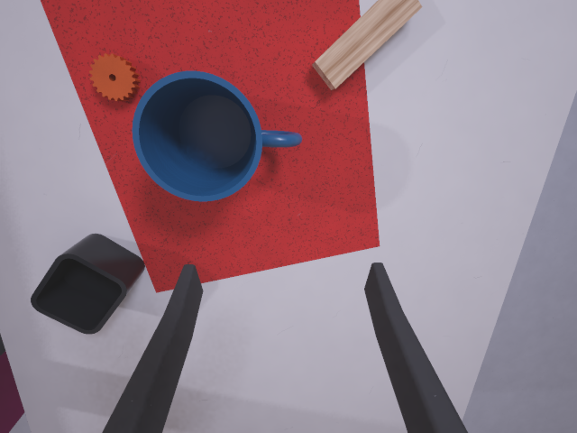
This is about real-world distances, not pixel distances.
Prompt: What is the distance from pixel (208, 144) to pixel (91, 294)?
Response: 216 millimetres

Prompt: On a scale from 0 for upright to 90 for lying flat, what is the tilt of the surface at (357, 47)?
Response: 90°

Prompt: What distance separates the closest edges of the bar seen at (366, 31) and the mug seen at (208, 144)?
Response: 57 millimetres

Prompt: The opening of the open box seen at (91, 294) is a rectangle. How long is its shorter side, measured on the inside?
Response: 59 millimetres

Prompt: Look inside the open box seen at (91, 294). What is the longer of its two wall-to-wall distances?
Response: 66 millimetres

